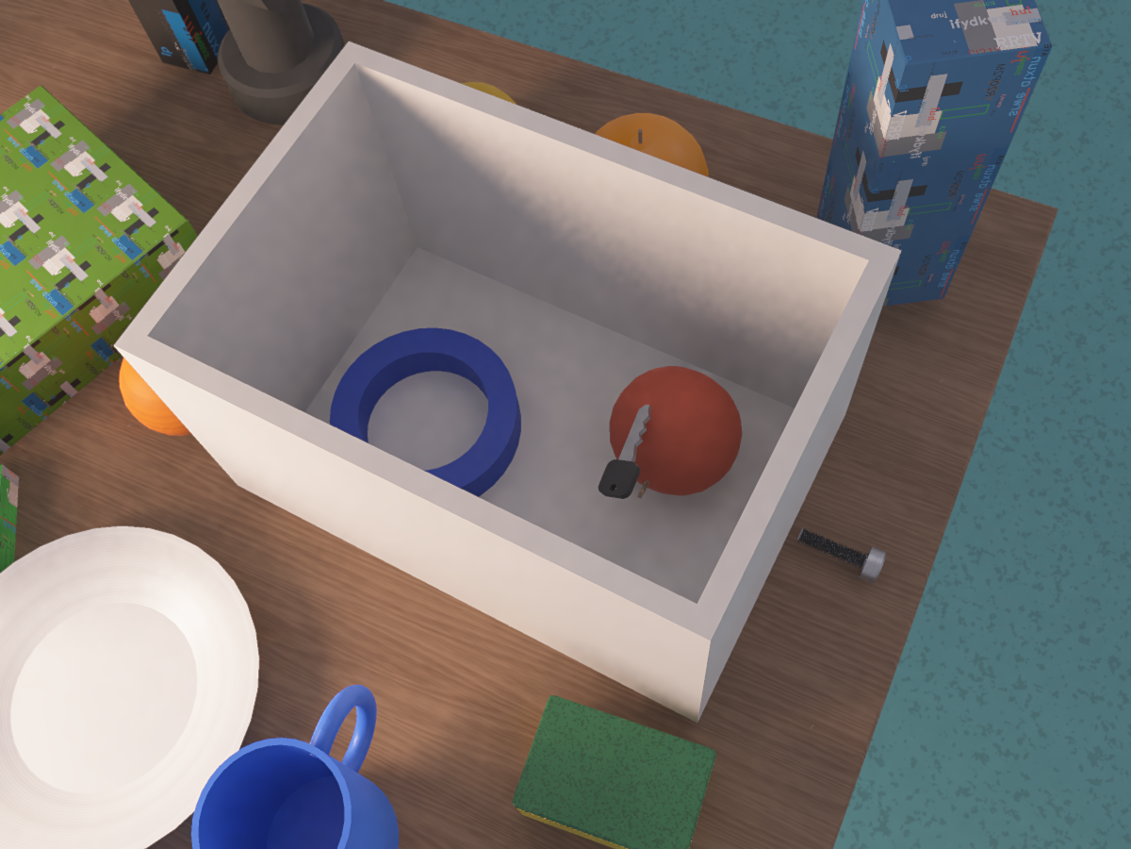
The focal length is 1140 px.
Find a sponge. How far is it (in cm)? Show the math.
Position in the image: (613, 779)
Edge pixels: (529, 753), (699, 811)
Apparent size = sqrt((699 - 529)^2 + (811 - 753)^2) = 180 px
Real size ≈ 8.6 cm
Distance from the camera = focal length * real size / apparent size = 1140 * 8.6 / 180 = 54.5 cm
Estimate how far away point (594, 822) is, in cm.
54.3
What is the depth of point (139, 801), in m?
0.591
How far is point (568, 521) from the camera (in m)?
0.646
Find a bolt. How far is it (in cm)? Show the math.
Position in the image: (860, 559)
Edge pixels: (799, 533), (880, 568)
Apparent size = sqrt((880 - 799)^2 + (568 - 533)^2) = 88 px
Real size ≈ 4.6 cm
Distance from the camera = focal length * real size / apparent size = 1140 * 4.6 / 88 = 59.6 cm
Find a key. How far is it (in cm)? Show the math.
Position in the image: (626, 465)
Edge pixels: (612, 496), (648, 404)
Apparent size = sqrt((648 - 612)^2 + (496 - 404)^2) = 99 px
Real size ≈ 5.3 cm
Distance from the camera = focal length * real size / apparent size = 1140 * 5.3 / 99 = 61.0 cm
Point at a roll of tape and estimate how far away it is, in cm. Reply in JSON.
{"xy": [435, 357], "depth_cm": 67.7}
